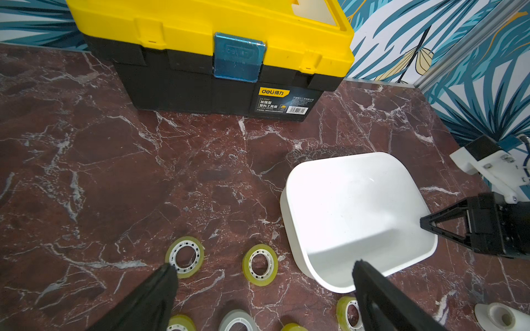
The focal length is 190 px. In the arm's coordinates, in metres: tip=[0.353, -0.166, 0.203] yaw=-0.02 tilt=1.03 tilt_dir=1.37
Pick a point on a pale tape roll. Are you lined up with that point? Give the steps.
Pale tape roll: at (236, 316)
Going straight down, the gripper lands at: (224, 277)
Error right in the picture: about 0.017 m
Error up in the picture: about -0.039 m
Picture right, in the arm's axes = (cos(yaw), sin(yaw)) = (cos(-0.02), sin(-0.02)) = (1.000, -0.020)
Picture up, in the arm's axes = (-sin(yaw), cos(yaw)) = (0.020, 1.000)
Move = error right * picture right + error up * picture up = 0.017 * (1.000, -0.020) + (-0.039) * (0.020, 1.000) = (0.016, -0.039) m
Target = tip + move = (0.353, -0.166) + (0.016, -0.039) = (0.369, -0.205) m
Distance to move = sqrt(0.016^2 + (-0.039)^2) = 0.042 m
Lined up (within 0.02 m)? 0.042 >= 0.02, so no
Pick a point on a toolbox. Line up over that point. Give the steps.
Toolbox: at (247, 58)
Going straight down, the gripper lands at: (224, 277)
Error right in the picture: about -0.010 m (as if seen from straight overhead; perspective puts the point's pixel right of the landing spot)
Error up in the picture: about 0.238 m
Picture right, in the arm's axes = (cos(yaw), sin(yaw)) = (cos(-0.02), sin(-0.02)) = (1.000, -0.020)
Picture up, in the arm's axes = (-sin(yaw), cos(yaw)) = (0.020, 1.000)
Move = error right * picture right + error up * picture up = -0.010 * (1.000, -0.020) + 0.238 * (0.020, 1.000) = (-0.005, 0.238) m
Target = tip + move = (0.353, -0.166) + (-0.005, 0.238) = (0.348, 0.072) m
Distance to move = sqrt((-0.005)^2 + 0.238^2) = 0.238 m
Lined up before moving (within 0.02 m)? 0.238 >= 0.02, so no
